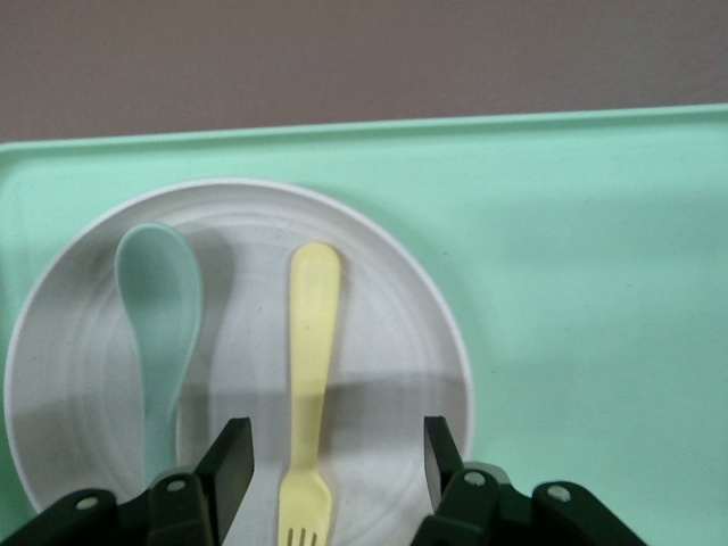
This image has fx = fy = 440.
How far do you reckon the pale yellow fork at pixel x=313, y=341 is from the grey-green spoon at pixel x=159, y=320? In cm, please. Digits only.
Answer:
7.0
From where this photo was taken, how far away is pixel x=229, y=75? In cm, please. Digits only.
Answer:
19.9
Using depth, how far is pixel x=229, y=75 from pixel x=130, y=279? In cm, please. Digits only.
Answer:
10.1
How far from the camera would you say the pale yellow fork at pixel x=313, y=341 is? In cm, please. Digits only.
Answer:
19.4
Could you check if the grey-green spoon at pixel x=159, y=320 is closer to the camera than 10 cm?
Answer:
Nope.
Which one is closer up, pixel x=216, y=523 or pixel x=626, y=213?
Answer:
pixel x=216, y=523
